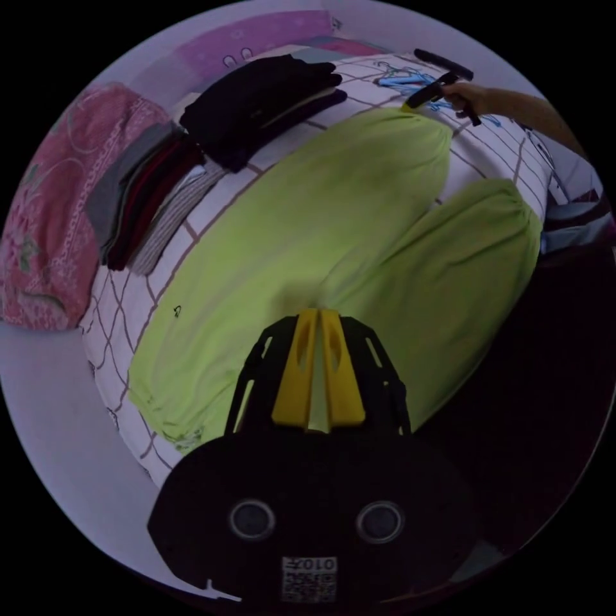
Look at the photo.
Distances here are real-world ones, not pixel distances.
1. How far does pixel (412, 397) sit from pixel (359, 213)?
11.5 inches
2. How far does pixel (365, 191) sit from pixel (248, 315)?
10.8 inches
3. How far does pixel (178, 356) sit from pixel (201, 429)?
6.4 inches
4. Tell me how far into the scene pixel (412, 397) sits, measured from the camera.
9.0 inches
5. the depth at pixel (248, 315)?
10.4 inches
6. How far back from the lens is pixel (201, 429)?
11.4 inches
